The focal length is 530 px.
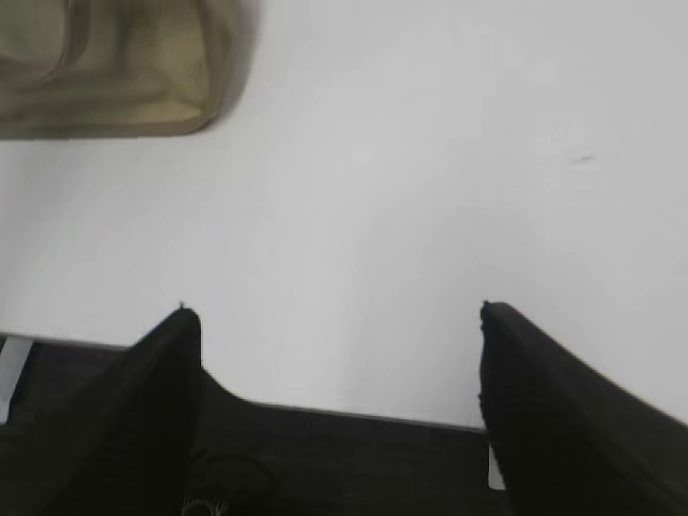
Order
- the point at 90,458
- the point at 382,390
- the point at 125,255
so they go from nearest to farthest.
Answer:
the point at 90,458
the point at 382,390
the point at 125,255

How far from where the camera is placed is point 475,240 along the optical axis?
0.339 meters

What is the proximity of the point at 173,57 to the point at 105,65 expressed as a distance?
0.048 m

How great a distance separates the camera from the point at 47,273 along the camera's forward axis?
0.363 meters

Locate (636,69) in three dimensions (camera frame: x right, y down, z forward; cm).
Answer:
(20.8, -12.1, 38.1)

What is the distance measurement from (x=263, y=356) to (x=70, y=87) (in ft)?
0.781

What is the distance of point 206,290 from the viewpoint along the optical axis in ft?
1.130

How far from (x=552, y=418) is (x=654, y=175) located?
31.8 centimetres

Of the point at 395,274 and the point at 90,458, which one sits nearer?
the point at 90,458

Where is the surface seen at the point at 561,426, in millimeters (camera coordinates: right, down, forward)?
(33, 28, 80)

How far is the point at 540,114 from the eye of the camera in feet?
1.227

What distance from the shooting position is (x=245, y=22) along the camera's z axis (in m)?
0.441

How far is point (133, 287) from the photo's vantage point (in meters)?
0.351

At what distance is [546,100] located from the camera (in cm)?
37.8

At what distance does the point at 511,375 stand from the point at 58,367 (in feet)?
3.654

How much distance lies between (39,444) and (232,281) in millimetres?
277

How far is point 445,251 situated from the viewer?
13.31 inches

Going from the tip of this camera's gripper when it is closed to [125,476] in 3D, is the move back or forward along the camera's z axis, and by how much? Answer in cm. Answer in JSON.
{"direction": "back", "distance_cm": 3.9}

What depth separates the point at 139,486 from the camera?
87 mm

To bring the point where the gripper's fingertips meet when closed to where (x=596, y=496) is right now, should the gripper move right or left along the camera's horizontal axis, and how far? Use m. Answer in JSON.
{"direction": "right", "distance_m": 0.034}

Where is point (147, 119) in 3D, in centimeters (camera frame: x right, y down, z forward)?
(-14.8, -8.9, 39.7)

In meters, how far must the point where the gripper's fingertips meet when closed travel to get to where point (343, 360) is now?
0.201

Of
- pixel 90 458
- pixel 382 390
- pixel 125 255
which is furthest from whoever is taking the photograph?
pixel 125 255

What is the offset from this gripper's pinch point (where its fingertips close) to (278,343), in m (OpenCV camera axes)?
(-0.040, 0.039, 0.204)

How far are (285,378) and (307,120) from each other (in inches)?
7.42
